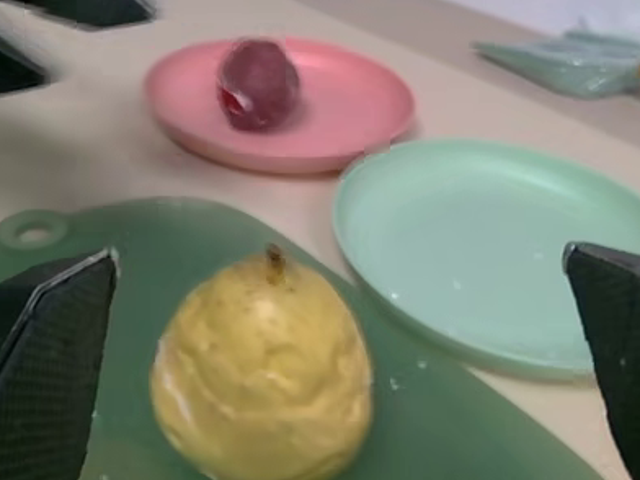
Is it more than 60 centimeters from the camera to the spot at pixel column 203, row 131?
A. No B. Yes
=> A
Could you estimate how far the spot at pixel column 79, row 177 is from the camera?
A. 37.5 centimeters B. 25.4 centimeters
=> A
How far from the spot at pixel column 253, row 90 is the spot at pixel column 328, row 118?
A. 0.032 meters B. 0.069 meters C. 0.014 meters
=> B
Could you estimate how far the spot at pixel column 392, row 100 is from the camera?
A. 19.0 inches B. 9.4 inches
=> A
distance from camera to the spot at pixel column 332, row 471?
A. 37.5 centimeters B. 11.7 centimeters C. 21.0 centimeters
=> C
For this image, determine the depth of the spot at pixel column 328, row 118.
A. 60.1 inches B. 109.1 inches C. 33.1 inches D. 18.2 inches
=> D
